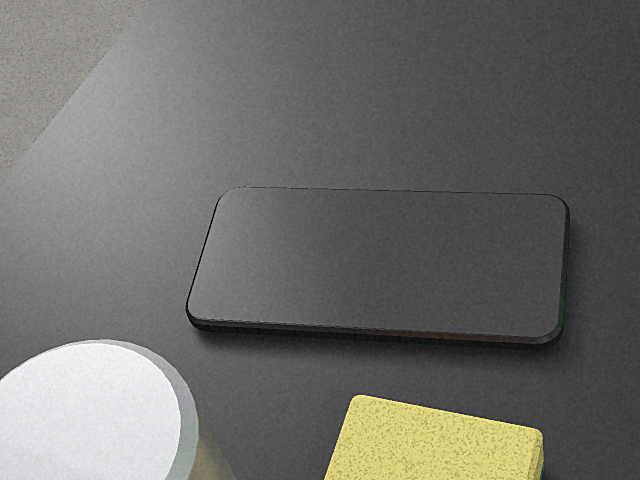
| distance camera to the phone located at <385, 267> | 0.461 m. |
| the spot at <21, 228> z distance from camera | 0.523 m. |
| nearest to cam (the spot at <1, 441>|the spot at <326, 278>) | The spot at <1, 441>. |
